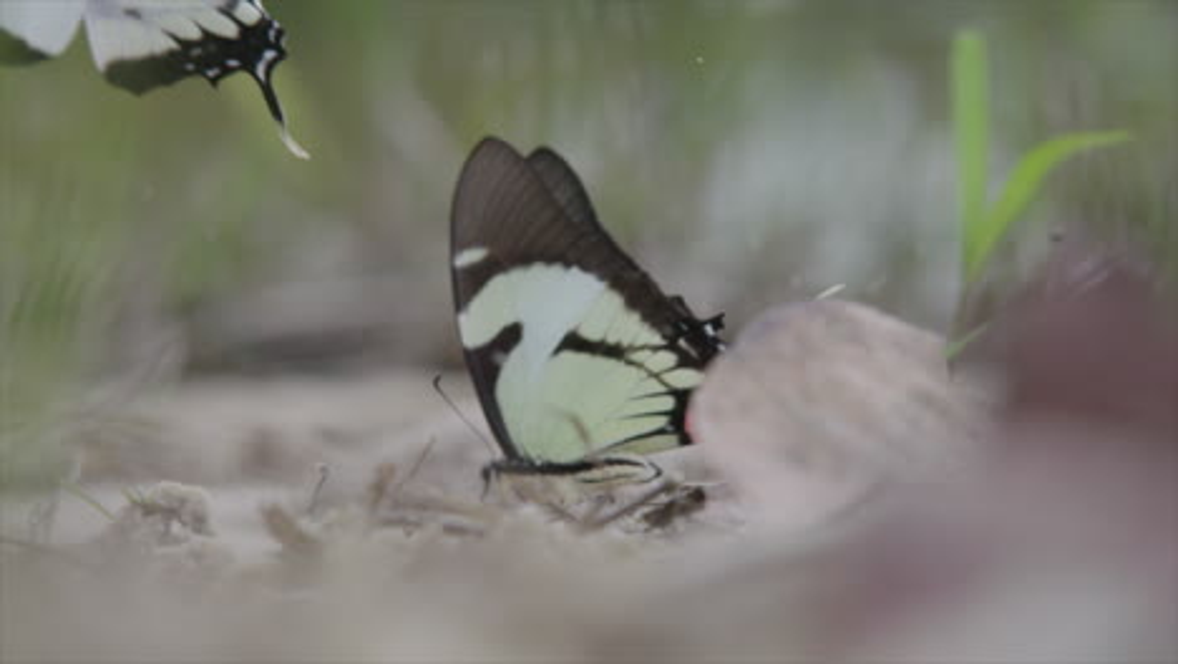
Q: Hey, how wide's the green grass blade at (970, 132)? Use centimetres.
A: I'd put it at 0.4 cm.
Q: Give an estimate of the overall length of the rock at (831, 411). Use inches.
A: About 1.1 in, I think.
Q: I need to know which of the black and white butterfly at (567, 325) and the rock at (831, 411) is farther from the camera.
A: That's the black and white butterfly.
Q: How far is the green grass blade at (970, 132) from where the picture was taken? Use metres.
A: I'd estimate 0.296 m.
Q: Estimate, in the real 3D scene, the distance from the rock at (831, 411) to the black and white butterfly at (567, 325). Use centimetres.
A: I'd say 6.1 cm.
